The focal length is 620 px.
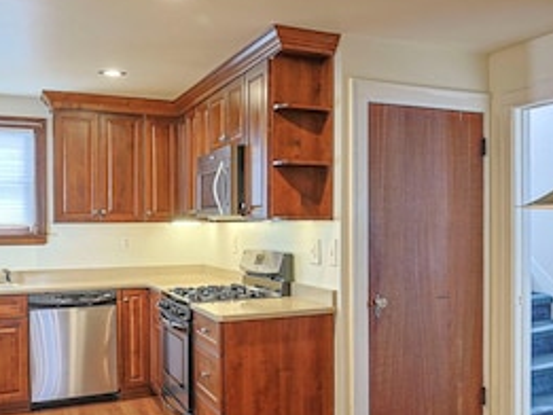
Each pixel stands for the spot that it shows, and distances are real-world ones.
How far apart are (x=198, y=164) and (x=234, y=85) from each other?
861 mm

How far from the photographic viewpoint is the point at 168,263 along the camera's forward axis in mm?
5886

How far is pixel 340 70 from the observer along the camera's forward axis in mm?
3427

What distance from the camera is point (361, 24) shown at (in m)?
3.23

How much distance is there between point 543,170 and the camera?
507 cm

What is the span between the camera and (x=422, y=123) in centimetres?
355

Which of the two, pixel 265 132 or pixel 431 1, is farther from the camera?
pixel 265 132

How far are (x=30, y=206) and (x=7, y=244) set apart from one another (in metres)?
0.35

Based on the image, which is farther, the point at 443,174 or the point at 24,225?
the point at 24,225

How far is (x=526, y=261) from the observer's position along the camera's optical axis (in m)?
3.56

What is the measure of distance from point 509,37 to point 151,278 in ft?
11.5

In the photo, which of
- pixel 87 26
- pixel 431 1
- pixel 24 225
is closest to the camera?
pixel 431 1

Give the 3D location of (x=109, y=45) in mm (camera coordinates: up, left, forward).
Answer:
(933, 943, 3748)

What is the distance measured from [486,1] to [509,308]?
1772 millimetres

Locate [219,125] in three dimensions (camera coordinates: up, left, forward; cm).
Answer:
(56, 37, 437)

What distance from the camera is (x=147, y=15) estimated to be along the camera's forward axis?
3169 mm

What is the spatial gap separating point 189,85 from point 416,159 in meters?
2.05

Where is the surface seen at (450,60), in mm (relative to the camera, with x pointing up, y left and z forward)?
(881, -1049, 3643)

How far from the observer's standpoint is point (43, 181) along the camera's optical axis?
17.9ft

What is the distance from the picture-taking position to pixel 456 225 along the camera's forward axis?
143 inches

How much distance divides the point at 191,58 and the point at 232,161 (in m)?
0.71

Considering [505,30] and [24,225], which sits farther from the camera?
[24,225]

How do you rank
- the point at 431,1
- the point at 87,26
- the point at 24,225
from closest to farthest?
the point at 431,1
the point at 87,26
the point at 24,225
